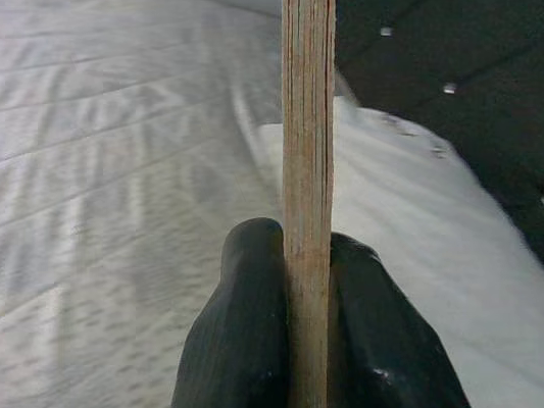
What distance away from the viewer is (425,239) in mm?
440

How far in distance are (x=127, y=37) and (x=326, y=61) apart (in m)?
0.884

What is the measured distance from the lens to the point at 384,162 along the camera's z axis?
0.533m

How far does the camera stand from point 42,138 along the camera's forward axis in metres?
0.563

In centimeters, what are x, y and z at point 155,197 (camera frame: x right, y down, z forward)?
(-15.9, -0.9, 56.3)

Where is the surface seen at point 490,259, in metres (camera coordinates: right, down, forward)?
(0.234, 0.060, 0.436)

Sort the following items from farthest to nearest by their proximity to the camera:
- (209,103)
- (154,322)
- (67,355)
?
(209,103) → (154,322) → (67,355)

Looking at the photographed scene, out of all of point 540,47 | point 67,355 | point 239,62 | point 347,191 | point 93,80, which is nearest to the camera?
point 67,355

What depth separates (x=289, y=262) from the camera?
79mm

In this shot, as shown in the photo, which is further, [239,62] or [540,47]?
[239,62]

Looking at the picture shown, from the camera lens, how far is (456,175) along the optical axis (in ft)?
1.825

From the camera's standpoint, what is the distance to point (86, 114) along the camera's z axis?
24.90 inches

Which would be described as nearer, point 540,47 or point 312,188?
point 312,188

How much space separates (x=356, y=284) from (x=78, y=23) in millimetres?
926

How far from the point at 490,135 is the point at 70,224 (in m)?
0.629

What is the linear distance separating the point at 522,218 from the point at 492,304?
26.6cm

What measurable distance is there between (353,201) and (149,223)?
0.846ft

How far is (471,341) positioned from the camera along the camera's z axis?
0.362m

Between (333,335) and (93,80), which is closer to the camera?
(333,335)

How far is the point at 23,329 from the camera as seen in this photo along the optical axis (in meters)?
0.378

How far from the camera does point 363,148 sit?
55.6 centimetres

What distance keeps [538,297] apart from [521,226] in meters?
0.211

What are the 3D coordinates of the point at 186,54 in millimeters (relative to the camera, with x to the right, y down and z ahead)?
(-183, -319, 886)
